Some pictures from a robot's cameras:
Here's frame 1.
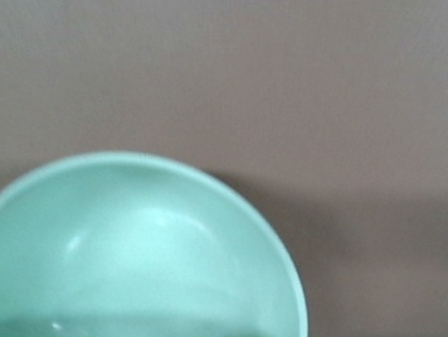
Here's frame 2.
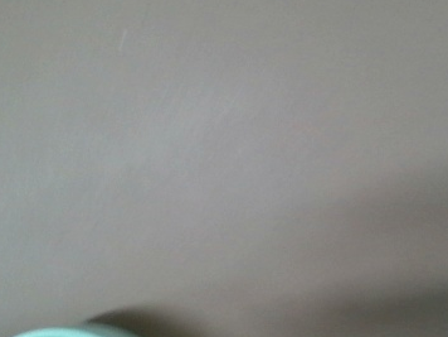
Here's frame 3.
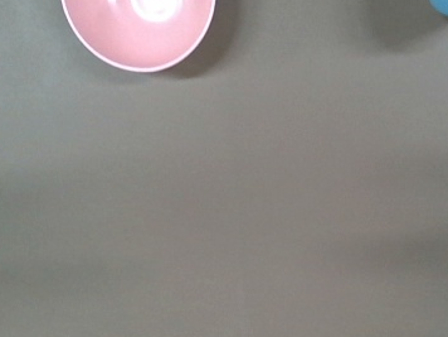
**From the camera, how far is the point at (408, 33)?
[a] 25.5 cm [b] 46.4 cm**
[b] 46.4 cm

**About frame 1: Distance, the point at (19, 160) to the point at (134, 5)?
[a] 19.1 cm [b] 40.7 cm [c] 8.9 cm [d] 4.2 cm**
[c] 8.9 cm

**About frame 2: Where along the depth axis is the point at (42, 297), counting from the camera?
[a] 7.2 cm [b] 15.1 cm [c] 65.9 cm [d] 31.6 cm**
[d] 31.6 cm

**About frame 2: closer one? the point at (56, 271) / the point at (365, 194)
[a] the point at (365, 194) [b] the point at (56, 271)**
[a] the point at (365, 194)

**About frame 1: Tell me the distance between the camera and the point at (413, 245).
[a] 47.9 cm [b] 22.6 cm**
[b] 22.6 cm

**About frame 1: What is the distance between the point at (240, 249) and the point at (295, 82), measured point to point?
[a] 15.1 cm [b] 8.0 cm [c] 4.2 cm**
[b] 8.0 cm

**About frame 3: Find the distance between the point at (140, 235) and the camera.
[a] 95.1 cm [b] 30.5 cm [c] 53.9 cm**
[c] 53.9 cm

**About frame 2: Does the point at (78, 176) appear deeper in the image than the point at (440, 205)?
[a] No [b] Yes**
[b] Yes

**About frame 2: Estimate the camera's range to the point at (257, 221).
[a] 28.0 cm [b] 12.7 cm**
[a] 28.0 cm

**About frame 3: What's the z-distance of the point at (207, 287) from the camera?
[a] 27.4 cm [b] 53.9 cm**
[b] 53.9 cm

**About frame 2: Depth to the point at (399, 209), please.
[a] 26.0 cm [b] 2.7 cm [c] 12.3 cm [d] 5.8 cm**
[a] 26.0 cm

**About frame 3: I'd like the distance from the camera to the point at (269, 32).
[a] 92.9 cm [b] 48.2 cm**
[b] 48.2 cm

